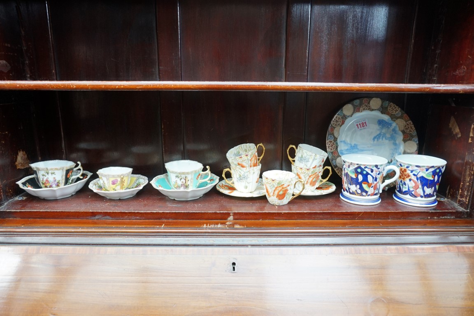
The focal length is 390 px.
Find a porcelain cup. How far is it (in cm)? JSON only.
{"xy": [365, 178], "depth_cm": 77.3}
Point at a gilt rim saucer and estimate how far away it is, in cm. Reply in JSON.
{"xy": [238, 194], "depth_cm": 81.0}
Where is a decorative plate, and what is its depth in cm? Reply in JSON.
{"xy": [370, 131], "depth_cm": 88.1}
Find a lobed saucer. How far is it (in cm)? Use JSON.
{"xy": [53, 191], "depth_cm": 78.5}
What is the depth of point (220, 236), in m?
0.708
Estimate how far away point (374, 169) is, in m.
0.765
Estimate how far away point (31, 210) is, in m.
0.743
